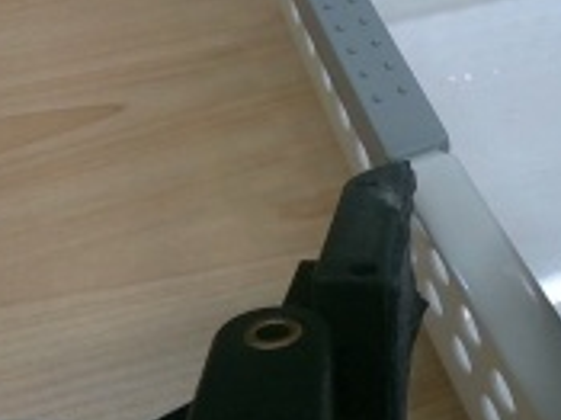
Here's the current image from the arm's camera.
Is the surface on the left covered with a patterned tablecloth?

No, it's bare wood grain.

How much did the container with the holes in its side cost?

I can't tell its price from the photo.

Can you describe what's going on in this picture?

A black gripper reaches up from the bottom of the view, with its tip at the edge of a whitish container that has holes in its side. Part of the container's rim is covered by a grey piece with small raised dots. The surface on the left has a light wood grain.

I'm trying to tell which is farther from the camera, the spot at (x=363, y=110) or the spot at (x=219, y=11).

spot at (x=219, y=11)

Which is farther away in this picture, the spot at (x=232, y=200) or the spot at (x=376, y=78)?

spot at (x=232, y=200)

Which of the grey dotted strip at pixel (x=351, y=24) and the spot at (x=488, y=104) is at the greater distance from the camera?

spot at (x=488, y=104)

